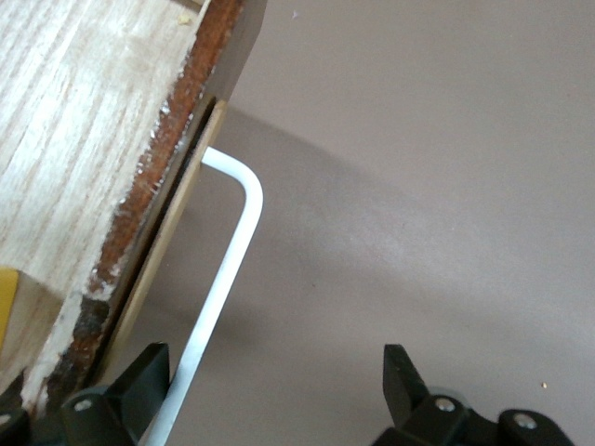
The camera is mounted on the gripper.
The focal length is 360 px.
How does the arm need to move the fingertips, in the gripper frame, to reach the yellow block? Report lengths in cm. A rough figure will do. 12 to the left; 4 up; 0 back
